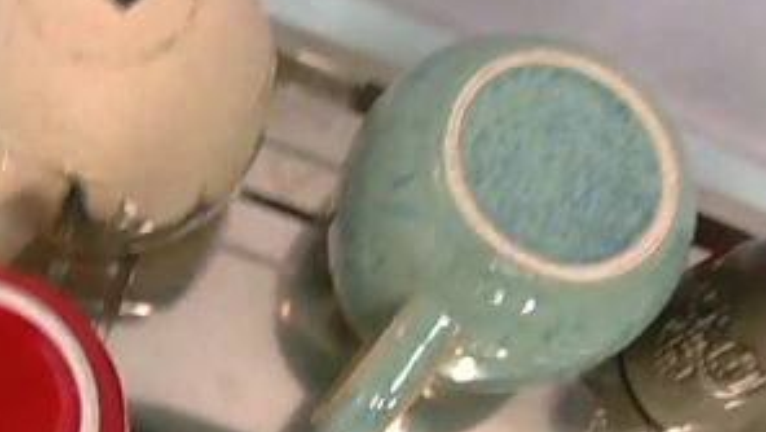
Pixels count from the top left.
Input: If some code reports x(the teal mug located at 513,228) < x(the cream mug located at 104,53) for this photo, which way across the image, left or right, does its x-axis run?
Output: left
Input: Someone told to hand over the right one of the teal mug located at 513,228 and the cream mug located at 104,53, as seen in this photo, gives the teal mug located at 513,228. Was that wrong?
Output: no
